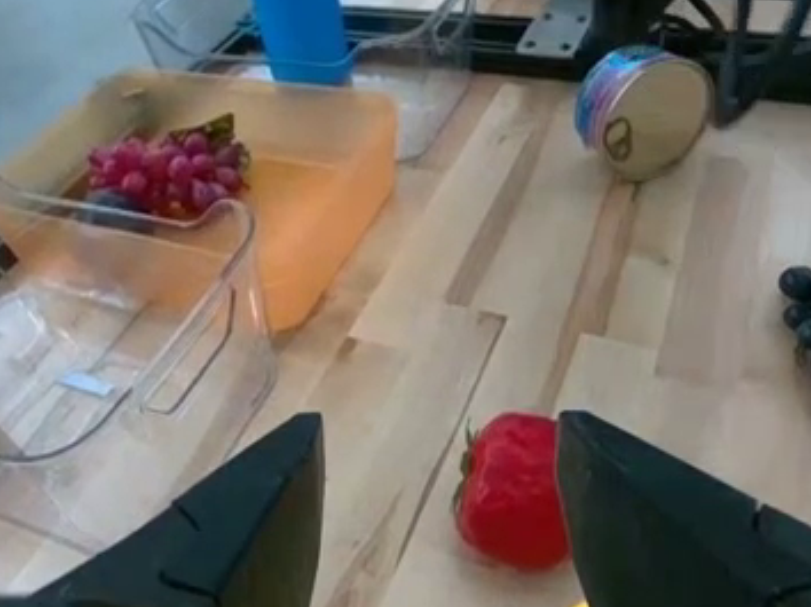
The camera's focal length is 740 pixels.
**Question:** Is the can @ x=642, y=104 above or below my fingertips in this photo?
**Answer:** above

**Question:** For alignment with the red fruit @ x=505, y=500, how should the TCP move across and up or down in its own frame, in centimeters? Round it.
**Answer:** 4 cm right and 12 cm down

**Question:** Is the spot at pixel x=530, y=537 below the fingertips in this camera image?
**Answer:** yes

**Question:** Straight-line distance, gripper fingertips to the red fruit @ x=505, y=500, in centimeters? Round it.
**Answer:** about 21 cm

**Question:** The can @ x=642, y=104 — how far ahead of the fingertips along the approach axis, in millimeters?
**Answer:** about 406 mm

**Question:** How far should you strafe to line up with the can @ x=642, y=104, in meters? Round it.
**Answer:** 0.16 m right

